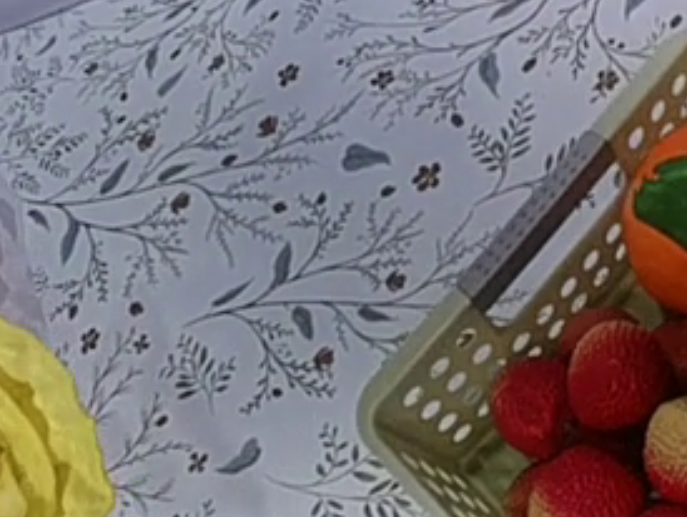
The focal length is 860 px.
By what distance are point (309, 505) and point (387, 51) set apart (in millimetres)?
271

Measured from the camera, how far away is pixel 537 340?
1.147 ft

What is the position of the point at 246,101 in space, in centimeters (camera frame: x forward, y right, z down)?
(55.1, -6.3, -10.2)

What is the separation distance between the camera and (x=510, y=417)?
0.320 metres

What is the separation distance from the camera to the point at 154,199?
55.3cm

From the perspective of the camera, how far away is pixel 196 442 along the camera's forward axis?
446mm

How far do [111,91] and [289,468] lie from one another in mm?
357

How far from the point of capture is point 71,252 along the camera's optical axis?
0.572 metres

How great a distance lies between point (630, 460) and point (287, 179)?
0.276 metres

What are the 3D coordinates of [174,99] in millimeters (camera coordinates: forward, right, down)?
(592, -120, -113)

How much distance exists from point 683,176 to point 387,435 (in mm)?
146

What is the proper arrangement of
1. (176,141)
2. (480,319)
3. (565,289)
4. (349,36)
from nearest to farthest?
(480,319), (565,289), (349,36), (176,141)

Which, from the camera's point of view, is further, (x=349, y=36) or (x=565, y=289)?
(x=349, y=36)

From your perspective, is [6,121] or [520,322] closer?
[520,322]

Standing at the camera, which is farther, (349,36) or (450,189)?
(349,36)

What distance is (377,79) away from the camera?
0.504 metres

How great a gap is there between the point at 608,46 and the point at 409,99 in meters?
0.118

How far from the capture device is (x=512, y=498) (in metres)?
0.318

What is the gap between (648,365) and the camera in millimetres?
284

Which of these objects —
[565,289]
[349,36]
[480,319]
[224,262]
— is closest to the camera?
[480,319]

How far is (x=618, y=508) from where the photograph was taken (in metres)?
0.268

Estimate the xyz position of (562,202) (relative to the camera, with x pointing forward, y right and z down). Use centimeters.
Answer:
(31.4, 8.2, -2.0)

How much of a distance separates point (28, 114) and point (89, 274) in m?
0.212
